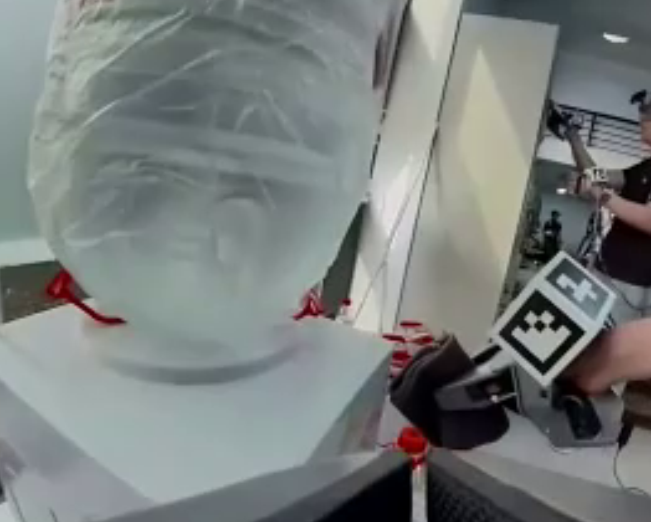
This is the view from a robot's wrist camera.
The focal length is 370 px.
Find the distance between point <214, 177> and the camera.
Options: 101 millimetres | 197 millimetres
197 millimetres
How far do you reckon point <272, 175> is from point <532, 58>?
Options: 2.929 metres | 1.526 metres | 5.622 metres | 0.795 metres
1.526 metres
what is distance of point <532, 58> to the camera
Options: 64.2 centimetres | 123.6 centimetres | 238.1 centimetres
123.6 centimetres
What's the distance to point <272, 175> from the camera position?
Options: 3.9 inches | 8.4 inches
8.4 inches
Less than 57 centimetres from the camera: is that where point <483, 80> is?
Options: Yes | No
No
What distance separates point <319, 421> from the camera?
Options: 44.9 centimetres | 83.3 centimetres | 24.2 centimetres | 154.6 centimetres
24.2 centimetres
